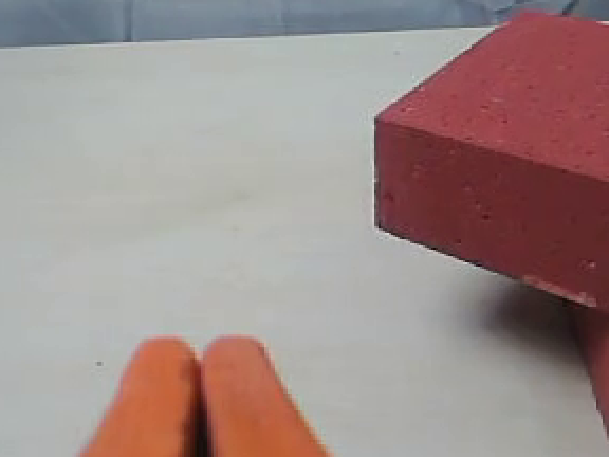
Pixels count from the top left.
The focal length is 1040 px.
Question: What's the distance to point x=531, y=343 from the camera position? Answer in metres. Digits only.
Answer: 0.423

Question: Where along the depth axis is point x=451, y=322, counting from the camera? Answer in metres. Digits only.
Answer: 0.434

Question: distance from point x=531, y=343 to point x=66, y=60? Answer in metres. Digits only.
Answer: 0.368

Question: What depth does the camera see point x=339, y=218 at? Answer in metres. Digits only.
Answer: 0.498

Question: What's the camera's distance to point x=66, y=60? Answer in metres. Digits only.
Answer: 0.656

